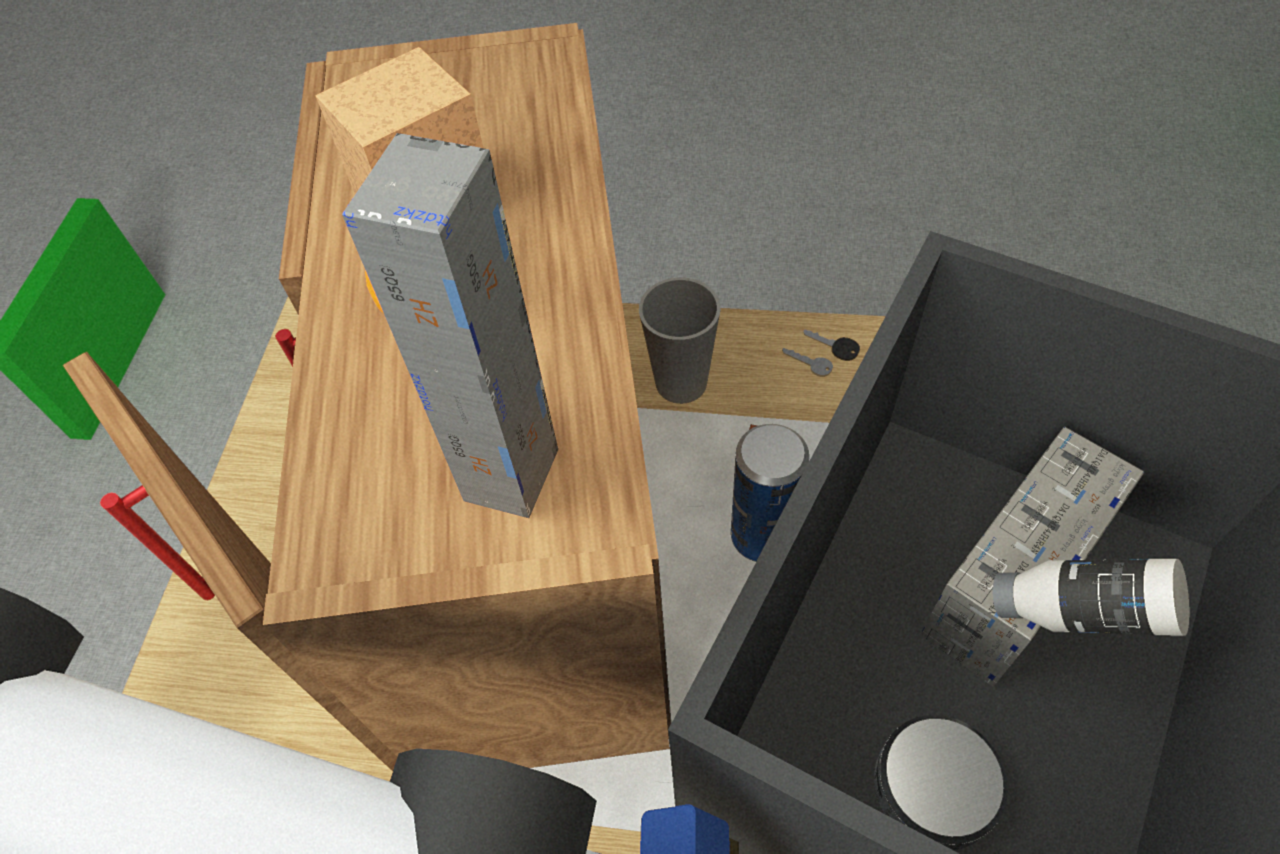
camera-to-can at [764, 483] distance	666 millimetres.
camera-to-key at [814, 364] distance	882 millimetres.
camera-to-box at [1024, 540] distance	665 millimetres.
camera-to-spot at [139, 638] distance	1472 millimetres.
camera-to-spot at [874, 575] distance	760 millimetres.
